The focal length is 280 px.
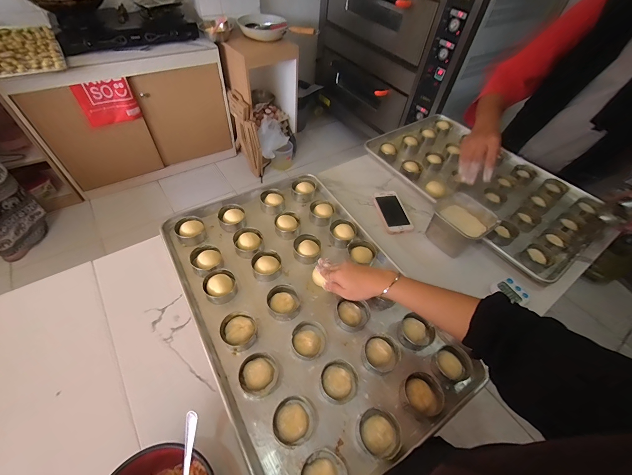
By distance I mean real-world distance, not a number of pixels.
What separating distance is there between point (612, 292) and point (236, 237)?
6.110ft

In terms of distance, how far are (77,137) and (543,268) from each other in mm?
1980

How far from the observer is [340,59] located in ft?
6.332

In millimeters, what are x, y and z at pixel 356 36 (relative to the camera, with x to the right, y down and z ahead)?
(261, -1300, 1811)

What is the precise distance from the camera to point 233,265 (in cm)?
58.8

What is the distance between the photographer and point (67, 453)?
1.492ft

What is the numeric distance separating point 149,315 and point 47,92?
4.555ft

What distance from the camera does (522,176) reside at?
0.790m

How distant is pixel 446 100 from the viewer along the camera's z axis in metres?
1.593

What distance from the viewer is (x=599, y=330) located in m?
1.337

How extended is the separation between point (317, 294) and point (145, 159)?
1.631m

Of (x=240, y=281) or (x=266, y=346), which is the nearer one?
(x=266, y=346)

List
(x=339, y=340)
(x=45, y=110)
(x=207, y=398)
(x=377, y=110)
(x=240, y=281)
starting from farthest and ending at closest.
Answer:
(x=377, y=110)
(x=45, y=110)
(x=240, y=281)
(x=339, y=340)
(x=207, y=398)

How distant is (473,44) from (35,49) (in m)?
2.023

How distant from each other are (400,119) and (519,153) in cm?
103.9

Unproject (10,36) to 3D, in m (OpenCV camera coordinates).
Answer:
(-1.392, -0.914, 1.274)

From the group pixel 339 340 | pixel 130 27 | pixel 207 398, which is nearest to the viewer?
pixel 207 398

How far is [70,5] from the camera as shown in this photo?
1.216 metres

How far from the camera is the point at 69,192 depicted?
1.585 m

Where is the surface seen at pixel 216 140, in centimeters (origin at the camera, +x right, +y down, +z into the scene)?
(-68.3, -66.7, 192.3)

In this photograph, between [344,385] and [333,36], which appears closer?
[344,385]

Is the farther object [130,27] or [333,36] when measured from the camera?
[333,36]

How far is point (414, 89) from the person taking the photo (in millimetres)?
1604
